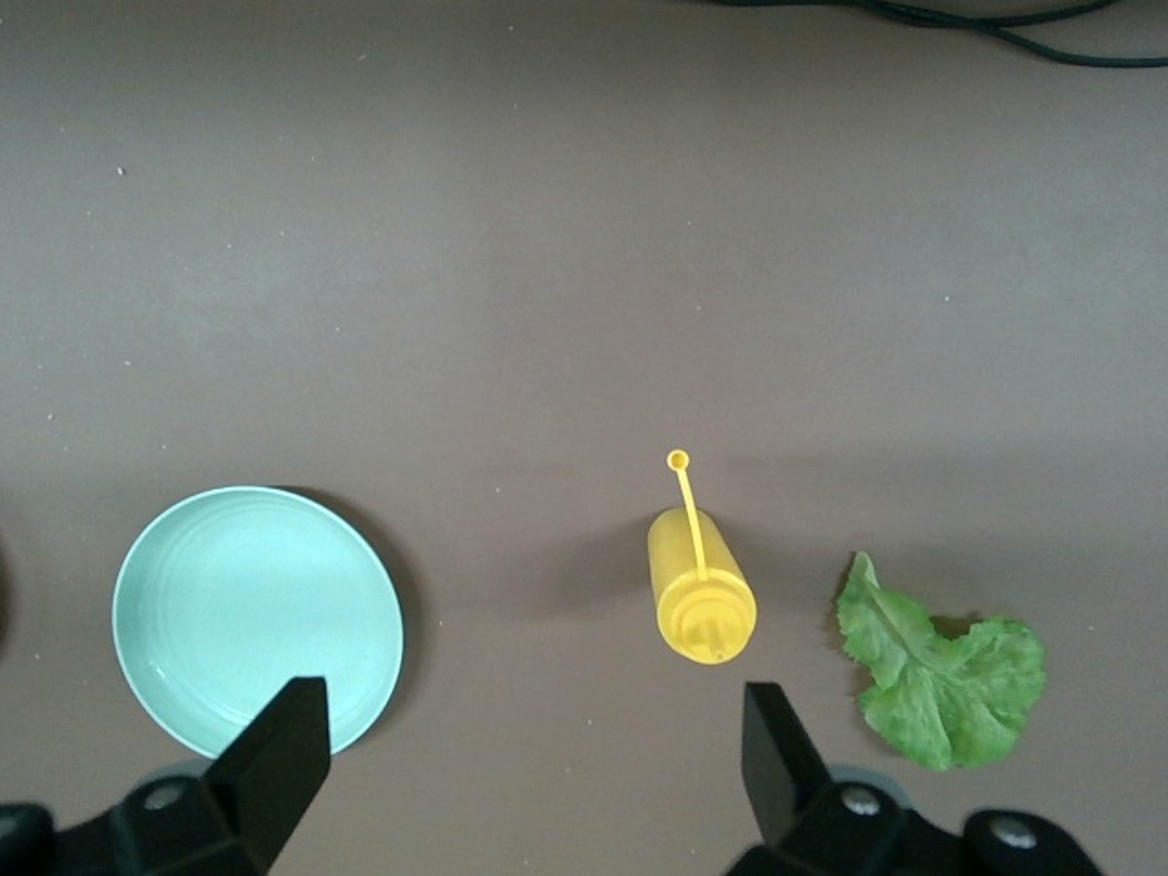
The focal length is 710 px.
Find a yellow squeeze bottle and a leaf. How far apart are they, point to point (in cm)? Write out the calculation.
Yellow squeeze bottle: at (707, 612), depth: about 32.7 cm
Leaf: at (951, 701), depth: about 47.2 cm
Difference across the image: about 21.3 cm
Depth difference = 47.2 - 32.7 = 14.5 cm
Straight-line distance = sqrt(difference across the image^2 + depth difference^2) = sqrt(21.3^2 + 14.5^2) = 25.8 cm
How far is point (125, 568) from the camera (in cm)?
46.6
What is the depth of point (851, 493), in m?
0.47
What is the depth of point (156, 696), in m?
0.48
